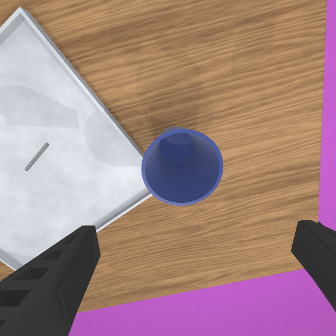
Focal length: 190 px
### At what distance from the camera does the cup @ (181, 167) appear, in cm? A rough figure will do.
23 cm or so.

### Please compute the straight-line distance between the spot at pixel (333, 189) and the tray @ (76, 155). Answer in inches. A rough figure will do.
Best guess: 52 in.

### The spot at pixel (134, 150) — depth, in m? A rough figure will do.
Looks like 0.22 m.

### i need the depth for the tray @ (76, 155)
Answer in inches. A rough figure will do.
Roughly 9 in from the viewpoint.

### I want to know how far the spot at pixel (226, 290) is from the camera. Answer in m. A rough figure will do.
I'd estimate 1.33 m.

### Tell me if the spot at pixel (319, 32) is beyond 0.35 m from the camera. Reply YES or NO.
NO

